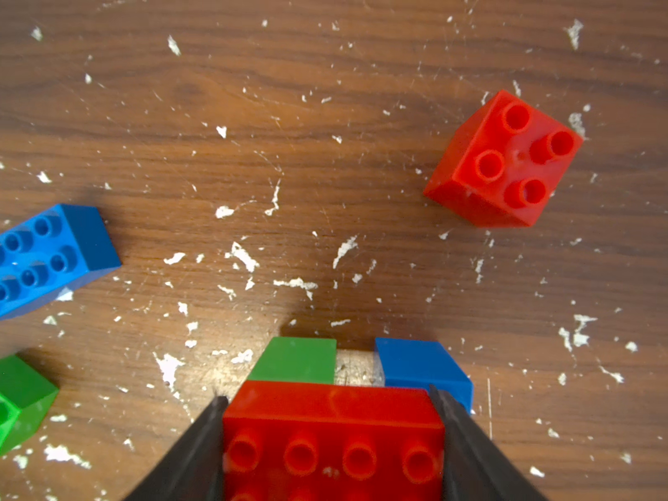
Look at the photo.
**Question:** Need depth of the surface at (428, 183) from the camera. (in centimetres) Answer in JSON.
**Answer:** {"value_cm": 13.0}

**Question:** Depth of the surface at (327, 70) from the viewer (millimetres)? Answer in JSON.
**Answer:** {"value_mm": 128}

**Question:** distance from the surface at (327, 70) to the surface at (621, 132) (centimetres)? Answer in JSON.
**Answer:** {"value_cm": 13.0}

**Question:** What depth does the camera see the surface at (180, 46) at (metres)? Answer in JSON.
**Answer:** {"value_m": 0.129}

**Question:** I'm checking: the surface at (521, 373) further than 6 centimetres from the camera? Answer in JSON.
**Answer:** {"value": true}

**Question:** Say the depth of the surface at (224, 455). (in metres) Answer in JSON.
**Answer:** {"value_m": 0.075}

